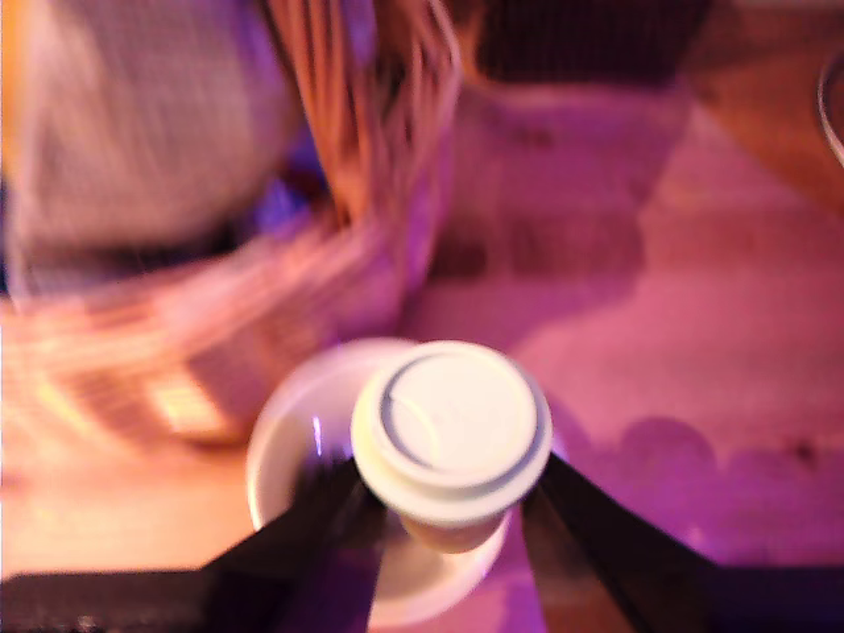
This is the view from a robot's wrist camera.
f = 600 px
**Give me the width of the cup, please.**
About 31 millimeters.

